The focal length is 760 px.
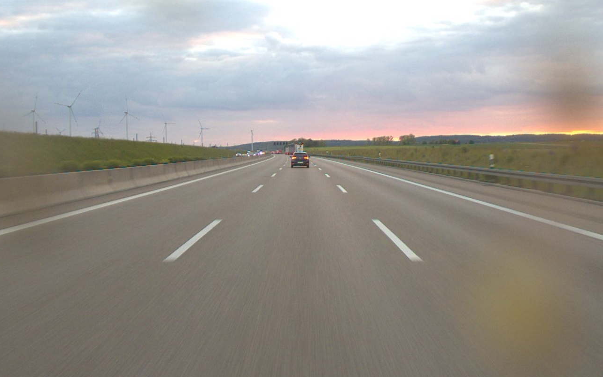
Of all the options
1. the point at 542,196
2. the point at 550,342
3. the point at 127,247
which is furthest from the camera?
the point at 542,196

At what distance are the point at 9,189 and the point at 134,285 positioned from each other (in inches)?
409

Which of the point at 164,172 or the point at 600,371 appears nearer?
the point at 600,371

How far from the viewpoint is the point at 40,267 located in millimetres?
9966

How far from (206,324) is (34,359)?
1.55 m

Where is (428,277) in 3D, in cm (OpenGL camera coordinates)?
(152, -102, -910)

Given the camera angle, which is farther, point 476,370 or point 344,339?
point 344,339

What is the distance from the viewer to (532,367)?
540 centimetres

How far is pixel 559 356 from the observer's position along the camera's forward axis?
5.65 meters

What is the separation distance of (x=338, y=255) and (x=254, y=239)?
89.9 inches

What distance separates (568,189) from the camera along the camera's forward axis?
86.5 feet

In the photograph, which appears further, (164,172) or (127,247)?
(164,172)

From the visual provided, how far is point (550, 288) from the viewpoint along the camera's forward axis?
8442mm

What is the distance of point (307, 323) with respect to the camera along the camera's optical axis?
264 inches

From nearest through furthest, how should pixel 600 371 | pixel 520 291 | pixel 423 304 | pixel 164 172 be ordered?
pixel 600 371
pixel 423 304
pixel 520 291
pixel 164 172

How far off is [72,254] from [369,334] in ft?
20.2

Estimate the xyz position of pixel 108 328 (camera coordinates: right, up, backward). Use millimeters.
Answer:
(-1647, -1142, -6612)

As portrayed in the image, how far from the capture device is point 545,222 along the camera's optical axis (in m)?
16.2

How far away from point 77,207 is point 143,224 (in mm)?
4958

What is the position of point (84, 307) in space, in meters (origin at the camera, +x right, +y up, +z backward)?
(-2.10, -1.09, -7.46)

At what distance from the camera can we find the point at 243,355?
5.77m

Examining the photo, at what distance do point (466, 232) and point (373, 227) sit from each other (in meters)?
1.83

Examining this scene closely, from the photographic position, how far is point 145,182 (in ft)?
104
